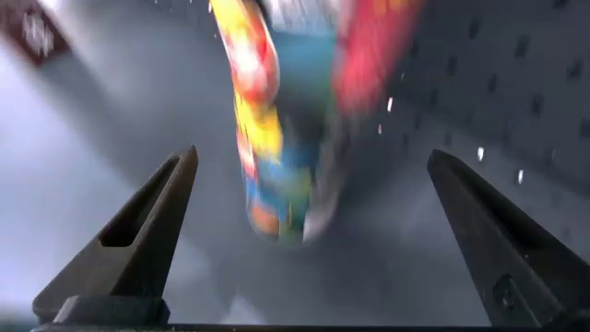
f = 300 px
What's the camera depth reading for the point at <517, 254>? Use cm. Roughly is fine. Roughly 7 cm.
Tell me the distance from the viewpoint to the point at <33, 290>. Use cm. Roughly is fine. Roughly 21 cm.
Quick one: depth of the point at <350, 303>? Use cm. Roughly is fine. Roughly 21 cm.
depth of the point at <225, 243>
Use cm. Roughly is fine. Roughly 23 cm.
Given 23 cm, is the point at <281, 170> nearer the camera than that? Yes.
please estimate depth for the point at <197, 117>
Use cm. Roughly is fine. Roughly 30 cm.
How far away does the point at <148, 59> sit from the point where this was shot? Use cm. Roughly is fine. Roughly 34 cm.
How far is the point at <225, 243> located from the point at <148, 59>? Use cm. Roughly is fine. Roughly 24 cm.
